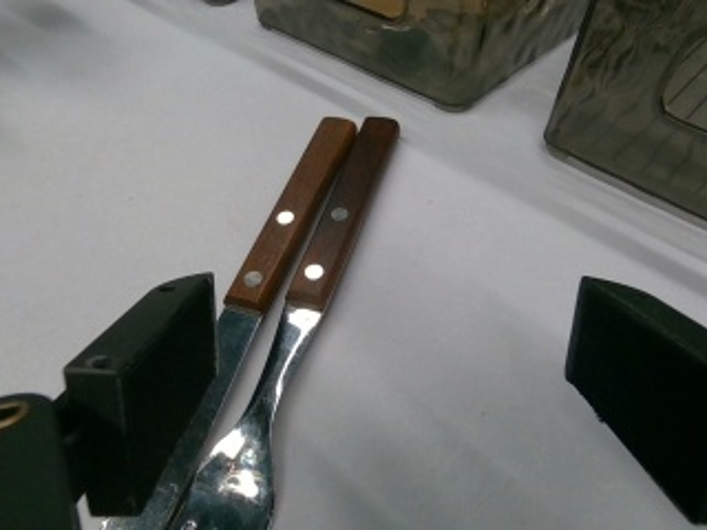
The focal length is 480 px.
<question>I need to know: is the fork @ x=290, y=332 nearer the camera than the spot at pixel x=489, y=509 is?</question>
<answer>no</answer>
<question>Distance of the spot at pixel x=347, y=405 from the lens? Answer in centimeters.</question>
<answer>13.5 centimeters</answer>
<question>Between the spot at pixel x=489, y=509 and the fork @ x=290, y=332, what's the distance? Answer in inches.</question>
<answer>2.8 inches</answer>
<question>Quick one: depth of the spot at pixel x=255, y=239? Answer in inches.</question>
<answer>6.9 inches</answer>
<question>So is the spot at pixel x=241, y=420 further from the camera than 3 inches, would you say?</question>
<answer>yes</answer>
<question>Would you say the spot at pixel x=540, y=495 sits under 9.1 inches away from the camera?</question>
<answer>yes</answer>
